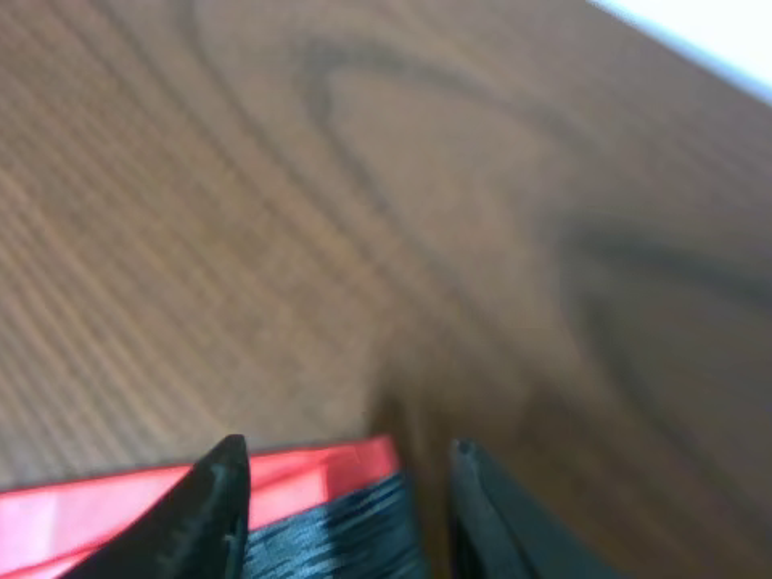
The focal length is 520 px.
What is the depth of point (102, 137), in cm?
18.7
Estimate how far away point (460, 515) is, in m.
0.083
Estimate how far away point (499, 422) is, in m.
0.150
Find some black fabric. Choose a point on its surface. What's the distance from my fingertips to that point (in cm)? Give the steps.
Where the fingertips would meet: pixel (347, 478), depth ≈ 9.5 cm
Black fabric: pixel (348, 539), depth ≈ 13.8 cm
Ahead = object depth - fingertip depth = 13.8 - 9.5 = 4.3 cm
Right of the fingertips ≈ 0.0 cm
Down from the fingertips ≈ 3.2 cm
Straight-line distance = √(ahead² + right² + down²) = √(4.3² + 0.0² + 3.2²) = 5.4 cm
